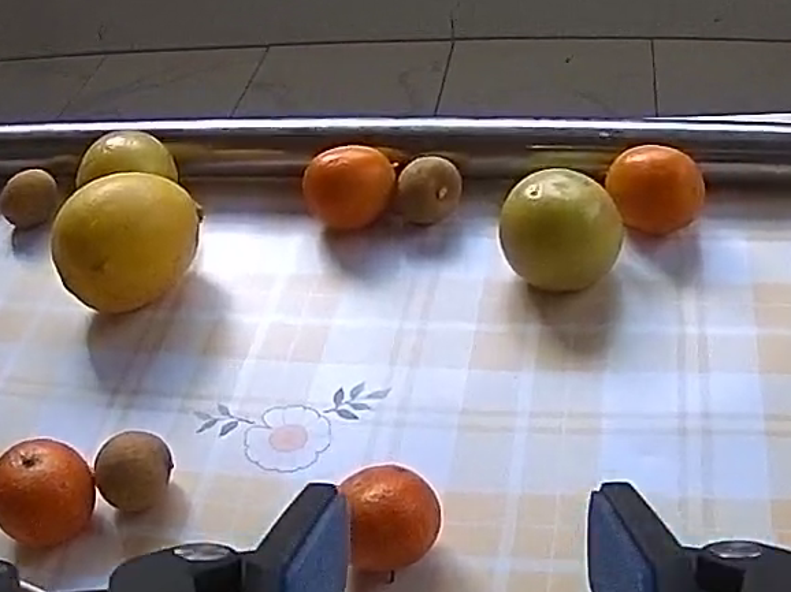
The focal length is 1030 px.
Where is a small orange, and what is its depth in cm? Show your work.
Pixel: (654, 182)
Edge pixels: (636, 147), (679, 229)
Size in the image = sqrt((679 - 636)^2 + (229 - 147)^2) = 93 px
Actual size ≈ 3.7 cm
Distance from the camera = focal length * actual size / size in the image = 1030 * 3.7 / 93 = 41.0 cm
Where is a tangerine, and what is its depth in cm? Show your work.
Pixel: (349, 182)
Edge pixels: (303, 187), (393, 187)
Size in the image = 393 - 303 = 90 px
Actual size ≈ 3.8 cm
Distance from the camera = focal length * actual size / size in the image = 1030 * 3.8 / 90 = 43.5 cm
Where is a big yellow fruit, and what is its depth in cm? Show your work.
Pixel: (129, 231)
Edge pixels: (98, 179), (157, 298)
Size in the image = sqrt((157 - 98)^2 + (298 - 179)^2) = 133 px
Actual size ≈ 5.3 cm
Distance from the camera = focal length * actual size / size in the image = 1030 * 5.3 / 133 = 41.0 cm
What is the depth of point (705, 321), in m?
0.38
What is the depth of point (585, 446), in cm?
34.0
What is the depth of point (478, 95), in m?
1.43
